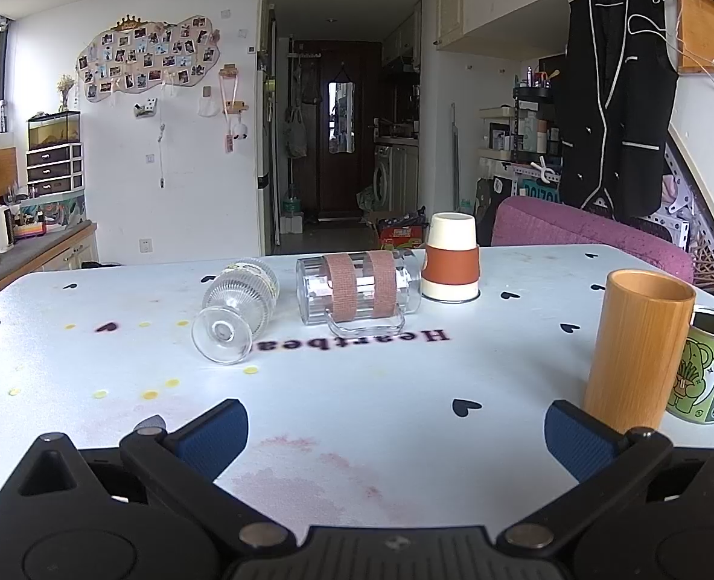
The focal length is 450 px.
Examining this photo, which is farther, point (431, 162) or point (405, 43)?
point (405, 43)

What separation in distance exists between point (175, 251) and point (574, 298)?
8.121 ft

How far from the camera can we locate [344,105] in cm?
434.4

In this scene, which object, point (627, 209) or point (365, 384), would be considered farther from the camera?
point (627, 209)

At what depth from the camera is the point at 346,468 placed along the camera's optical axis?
11.20 inches

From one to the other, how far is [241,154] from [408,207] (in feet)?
4.554

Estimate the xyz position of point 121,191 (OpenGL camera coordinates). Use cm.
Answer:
(-142.1, 58.8, -240.2)

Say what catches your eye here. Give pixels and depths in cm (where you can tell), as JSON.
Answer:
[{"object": "green printed tin", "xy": [708, 367], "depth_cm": 27.3}, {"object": "ribbed glass goblet", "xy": [236, 306]}, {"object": "bamboo cup", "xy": [639, 349], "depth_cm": 25.8}, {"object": "purple chair", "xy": [591, 236]}, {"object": "white table", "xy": [373, 390], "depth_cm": 37.4}]

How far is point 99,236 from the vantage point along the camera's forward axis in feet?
8.068

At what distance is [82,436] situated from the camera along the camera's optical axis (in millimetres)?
299

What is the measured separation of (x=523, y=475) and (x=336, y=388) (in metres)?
0.174

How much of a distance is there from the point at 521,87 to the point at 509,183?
41.2 cm

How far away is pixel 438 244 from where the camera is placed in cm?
55.0

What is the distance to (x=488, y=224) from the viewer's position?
6.757 ft

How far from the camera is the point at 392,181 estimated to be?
3720mm

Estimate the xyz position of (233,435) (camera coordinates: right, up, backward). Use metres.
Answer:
(-0.037, -0.042, -0.125)

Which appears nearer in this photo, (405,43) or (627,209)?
(627,209)

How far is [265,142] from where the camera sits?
9.152ft
